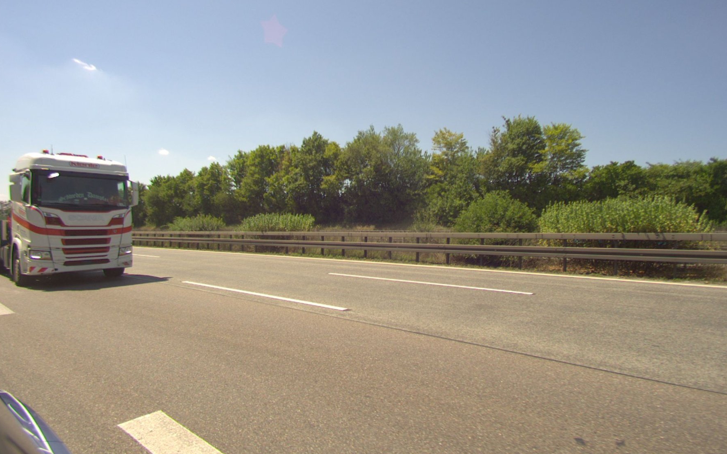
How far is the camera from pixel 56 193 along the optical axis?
13799mm

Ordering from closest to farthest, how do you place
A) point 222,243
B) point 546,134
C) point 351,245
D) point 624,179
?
point 351,245 → point 222,243 → point 624,179 → point 546,134

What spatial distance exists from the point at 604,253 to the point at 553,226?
248 centimetres

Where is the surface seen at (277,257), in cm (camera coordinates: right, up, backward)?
(-418, -144, -1964)

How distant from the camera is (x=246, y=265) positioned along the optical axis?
15.6 m

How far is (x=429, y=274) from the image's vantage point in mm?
11970

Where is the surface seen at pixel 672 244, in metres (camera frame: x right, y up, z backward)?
(8.66, -0.48, -11.57)

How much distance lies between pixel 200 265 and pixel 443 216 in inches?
1203

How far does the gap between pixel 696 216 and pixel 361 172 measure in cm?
3909

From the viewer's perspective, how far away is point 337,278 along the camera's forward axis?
11331 mm

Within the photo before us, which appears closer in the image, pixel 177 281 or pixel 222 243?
pixel 177 281

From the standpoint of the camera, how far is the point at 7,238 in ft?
38.2

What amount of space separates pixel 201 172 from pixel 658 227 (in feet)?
244

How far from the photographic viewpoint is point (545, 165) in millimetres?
35133

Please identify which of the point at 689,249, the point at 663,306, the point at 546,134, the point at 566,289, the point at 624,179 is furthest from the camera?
the point at 546,134

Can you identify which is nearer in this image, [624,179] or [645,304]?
[645,304]

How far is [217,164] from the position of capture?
7371cm

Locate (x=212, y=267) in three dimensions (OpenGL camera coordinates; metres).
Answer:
(-5.65, -1.48, -15.22)

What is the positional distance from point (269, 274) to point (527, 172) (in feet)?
95.1

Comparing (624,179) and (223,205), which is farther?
(223,205)

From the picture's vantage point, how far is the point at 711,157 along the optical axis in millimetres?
28577

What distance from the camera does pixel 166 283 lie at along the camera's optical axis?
1080 centimetres

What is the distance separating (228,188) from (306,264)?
56173 millimetres
